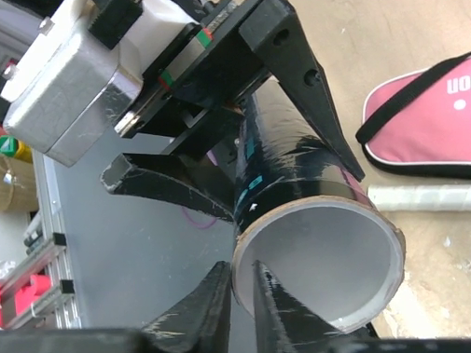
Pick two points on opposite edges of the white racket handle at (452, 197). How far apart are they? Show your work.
Physical span ≈ 2.5 cm
Edges: (452, 184), (452, 210)
Span in the image = 210 − 184 = 26 px
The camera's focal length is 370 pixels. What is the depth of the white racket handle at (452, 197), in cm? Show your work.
Distance = focal length × physical span ÷ span in the image = 370 × 2.5 ÷ 26 = 35.6 cm
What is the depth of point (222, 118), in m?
0.214
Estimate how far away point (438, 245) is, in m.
0.369
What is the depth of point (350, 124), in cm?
44.4
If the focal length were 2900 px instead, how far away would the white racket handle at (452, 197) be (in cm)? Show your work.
Distance = focal length × physical span ÷ span in the image = 2900 × 2.5 ÷ 26 = 278.8 cm
